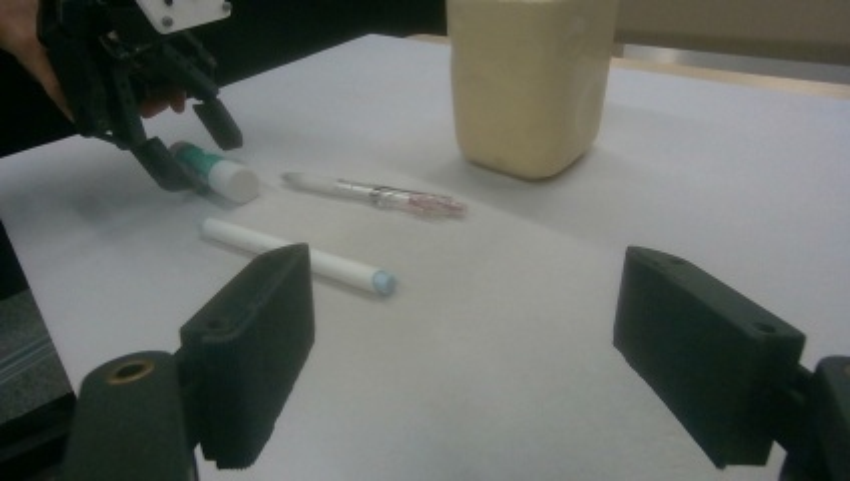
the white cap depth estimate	303 mm.
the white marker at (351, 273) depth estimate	228 mm.
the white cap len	37 mm.
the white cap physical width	22 mm.
